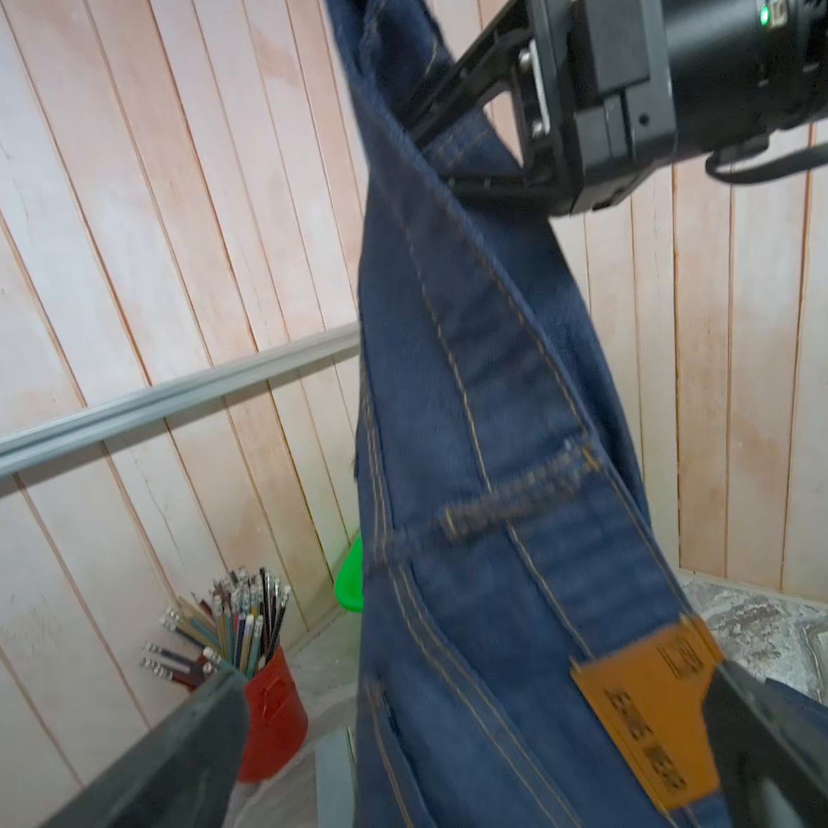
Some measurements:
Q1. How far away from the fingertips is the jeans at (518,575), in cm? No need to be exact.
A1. 9 centimeters.

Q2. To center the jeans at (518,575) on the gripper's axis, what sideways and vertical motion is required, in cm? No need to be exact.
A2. 2 centimeters right, then 5 centimeters down.

